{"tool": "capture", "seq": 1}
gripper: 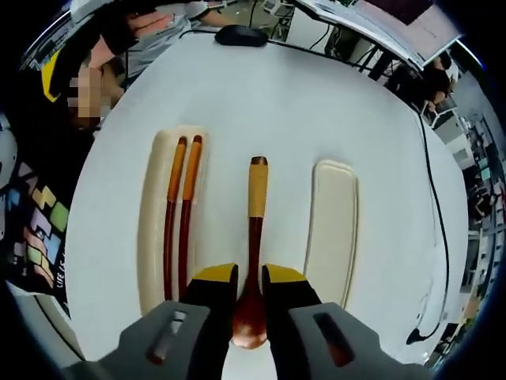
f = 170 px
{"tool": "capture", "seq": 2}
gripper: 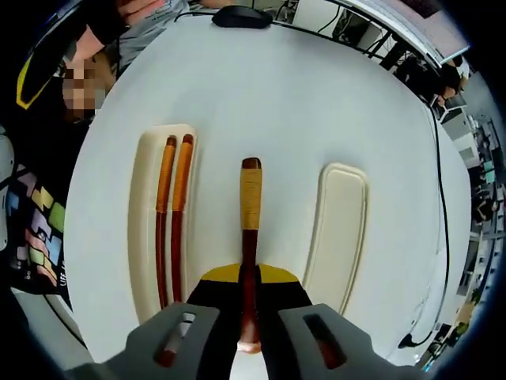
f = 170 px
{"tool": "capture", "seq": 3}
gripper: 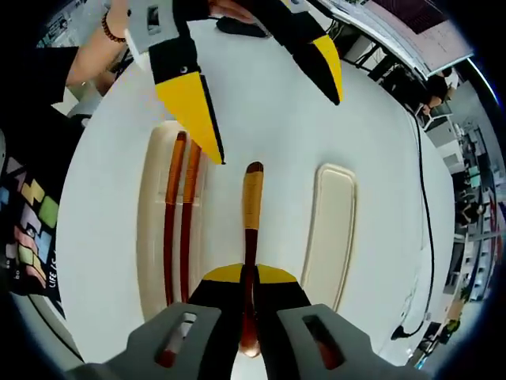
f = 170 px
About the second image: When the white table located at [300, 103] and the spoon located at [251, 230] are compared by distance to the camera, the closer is the spoon.
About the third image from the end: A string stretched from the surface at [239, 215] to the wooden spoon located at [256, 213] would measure 16mm.
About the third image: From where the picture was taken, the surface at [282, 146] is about 157mm away.
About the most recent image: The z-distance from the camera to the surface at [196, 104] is 67mm.
